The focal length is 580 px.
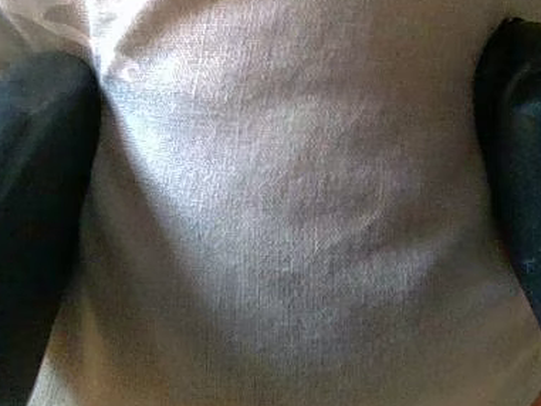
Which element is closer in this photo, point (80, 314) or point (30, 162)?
point (30, 162)

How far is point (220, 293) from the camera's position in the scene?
0.258 ft

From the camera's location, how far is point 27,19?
0.084m

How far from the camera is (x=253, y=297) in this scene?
0.077 metres

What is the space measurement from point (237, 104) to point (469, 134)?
0.035 metres

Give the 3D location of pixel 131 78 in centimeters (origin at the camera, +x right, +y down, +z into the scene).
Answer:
(-1.9, -1.7, 7.7)

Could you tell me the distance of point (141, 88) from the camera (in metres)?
0.077

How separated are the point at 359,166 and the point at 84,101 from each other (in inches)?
1.54

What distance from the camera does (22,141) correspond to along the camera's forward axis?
0.066 meters

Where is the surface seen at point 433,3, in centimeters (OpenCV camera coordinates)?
(2.1, -2.6, 7.0)

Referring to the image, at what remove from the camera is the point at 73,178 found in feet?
0.261

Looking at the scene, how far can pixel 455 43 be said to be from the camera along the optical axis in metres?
0.074

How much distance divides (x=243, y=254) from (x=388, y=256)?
1.9 centimetres

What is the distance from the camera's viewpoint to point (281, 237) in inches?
2.94

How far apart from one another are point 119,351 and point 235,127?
0.127ft

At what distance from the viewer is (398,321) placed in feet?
0.263

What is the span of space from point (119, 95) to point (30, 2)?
0.021 metres

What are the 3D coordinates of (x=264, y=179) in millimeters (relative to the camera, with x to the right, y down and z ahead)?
(-1, -3, 74)
